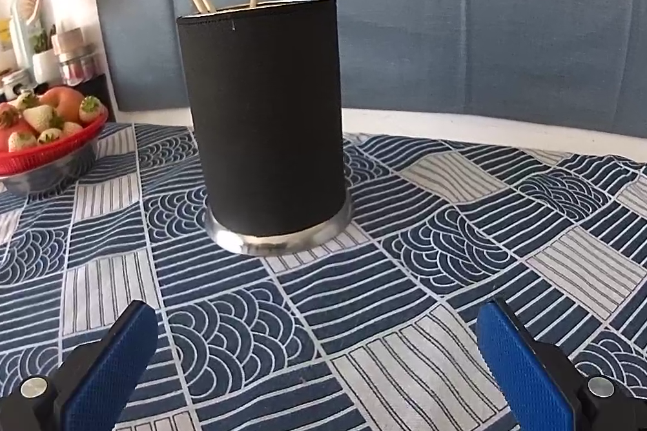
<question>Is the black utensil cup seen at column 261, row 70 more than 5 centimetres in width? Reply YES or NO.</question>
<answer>YES.</answer>
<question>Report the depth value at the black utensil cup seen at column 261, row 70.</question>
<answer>Roughly 216 millimetres.</answer>
